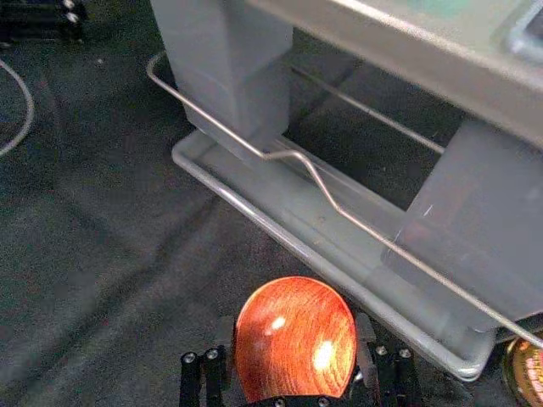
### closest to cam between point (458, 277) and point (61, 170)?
Point (458, 277).

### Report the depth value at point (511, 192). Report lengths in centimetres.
About 9 cm.

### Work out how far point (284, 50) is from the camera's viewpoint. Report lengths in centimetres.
About 17 cm.

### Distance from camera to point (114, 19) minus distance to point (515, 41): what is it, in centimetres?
About 28 cm.

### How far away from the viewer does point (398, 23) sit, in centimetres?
About 8 cm.

